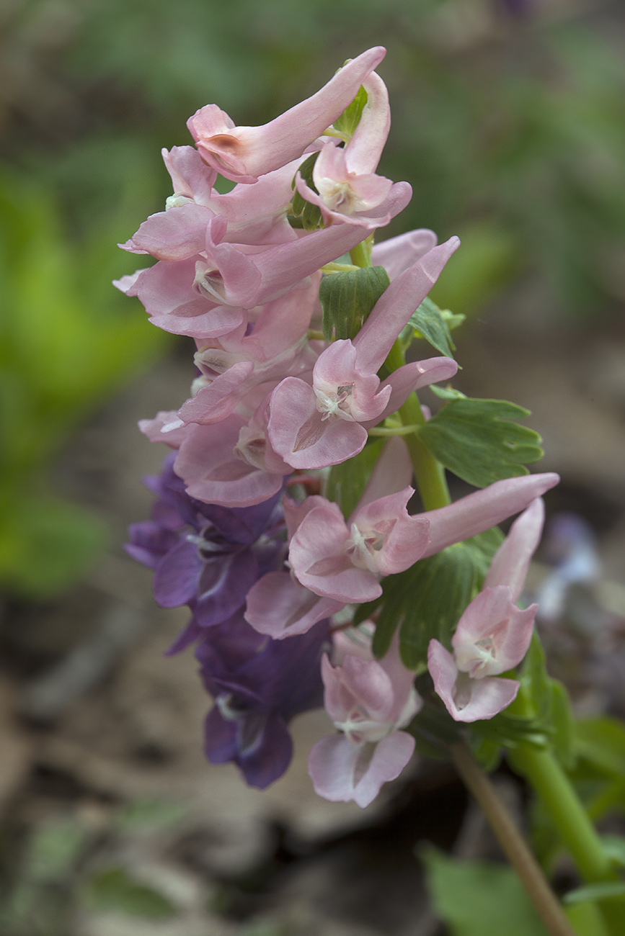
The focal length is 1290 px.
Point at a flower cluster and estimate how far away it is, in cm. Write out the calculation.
Location: (296, 435)
Opposite edges: (274, 121), (341, 795)
Size in the image = sqrt((341 - 274)^2 + (795 - 121)^2) = 677 px
Physical size ≈ 5.1 cm
Distance = focal length * physical size / size in the image = 1290 * 5.1 / 677 = 9.7 cm
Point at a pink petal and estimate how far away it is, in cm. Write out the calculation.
Location: (281, 130)
Opposite edges: (206, 160), (384, 53)
Size in the image = sqrt((384 - 206)^2 + (160 - 53)^2) = 208 px
Physical size ≈ 1.5 cm
Distance = focal length * physical size / size in the image = 1290 * 1.5 / 208 = 9.3 cm
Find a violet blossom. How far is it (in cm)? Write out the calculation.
Location: (205, 551)
Opposite edges: (139, 523), (255, 579)
Size in the image = sqrt((255 - 139)^2 + (579 - 523)^2) = 129 px
Physical size ≈ 1.1 cm
Distance = focal length * physical size / size in the image = 1290 * 1.1 / 129 = 11.0 cm
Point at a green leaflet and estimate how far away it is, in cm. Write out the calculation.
Location: (429, 596)
Opposite edges: (373, 651), (499, 531)
Size in the image = sqrt((499 - 373)^2 + (651 - 531)^2) = 174 px
Physical size ≈ 1.4 cm
Distance = focal length * physical size / size in the image = 1290 * 1.4 / 174 = 10.4 cm
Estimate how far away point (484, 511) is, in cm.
10.0
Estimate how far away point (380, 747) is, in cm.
10.0
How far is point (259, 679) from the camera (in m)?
0.107
